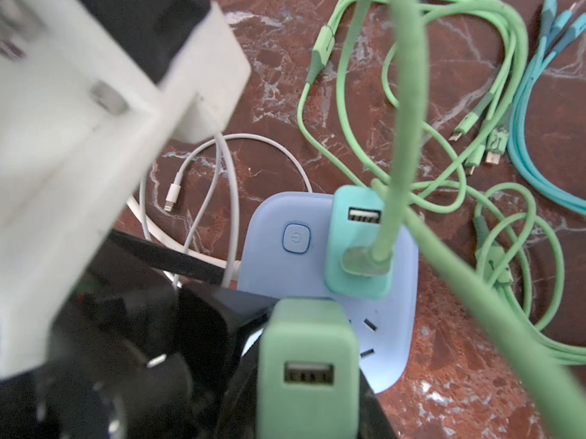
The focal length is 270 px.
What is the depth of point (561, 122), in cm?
17.8
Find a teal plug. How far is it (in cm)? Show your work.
Pixel: (308, 366)
Opposite edges: (257, 379), (359, 380)
Apparent size = √((359 - 257)² + (380 - 379)²) = 102 px
Real size ≈ 2.5 cm
Distance from the camera = focal length × real size / apparent size = 270 × 2.5 / 102 = 6.6 cm
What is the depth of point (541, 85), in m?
0.18
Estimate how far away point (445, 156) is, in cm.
18.2
